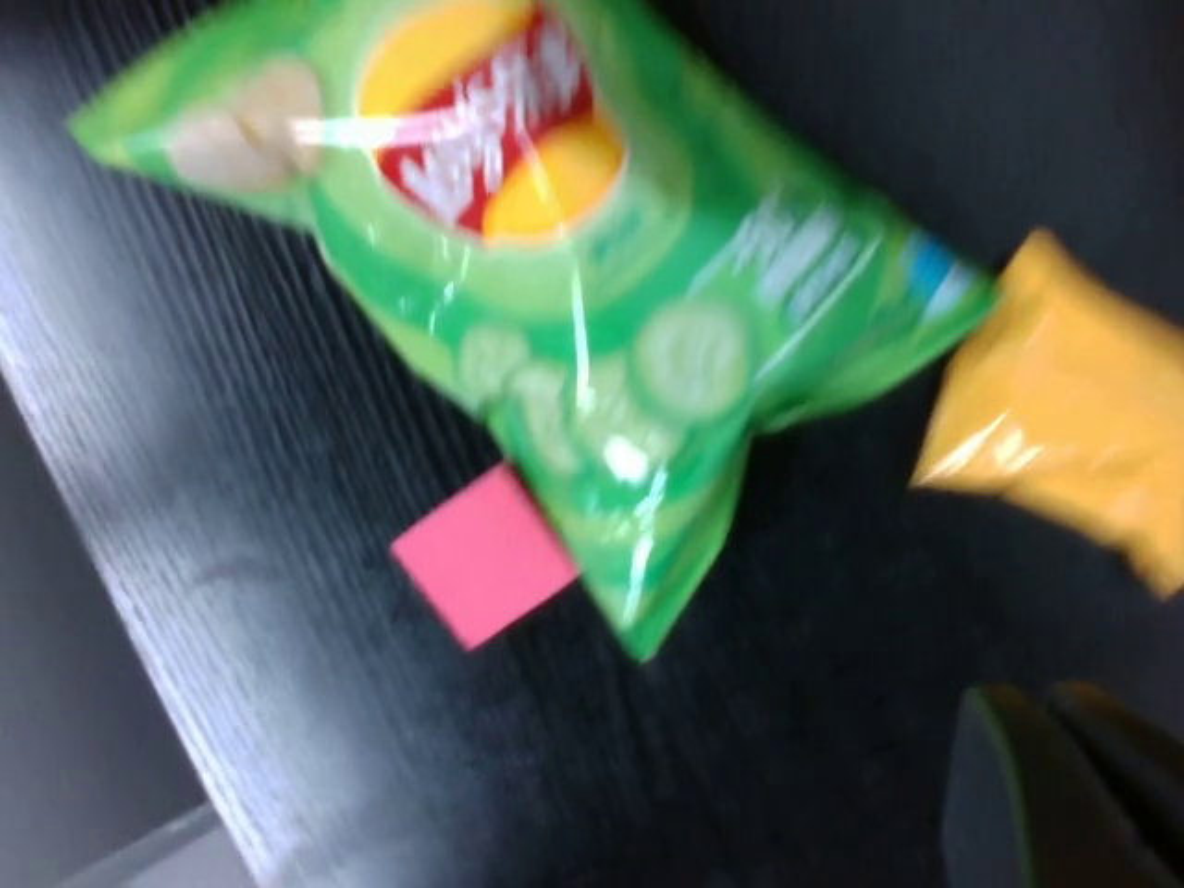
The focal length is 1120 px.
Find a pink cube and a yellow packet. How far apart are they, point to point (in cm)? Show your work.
Pink cube: pixel (485, 555), depth: about 30.9 cm
Yellow packet: pixel (1073, 444), depth: about 30.8 cm
Difference across the image: about 16.3 cm
Depth difference = 30.9 - 30.8 = 0.1 cm
Distance = sqrt(difference across the image^2 + depth difference^2) = sqrt(16.3^2 + 0.1^2) = 16.3 cm
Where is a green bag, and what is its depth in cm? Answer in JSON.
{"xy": [555, 241], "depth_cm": 25.8}
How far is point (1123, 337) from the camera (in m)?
0.31
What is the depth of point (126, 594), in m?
0.33
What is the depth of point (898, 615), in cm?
32.0
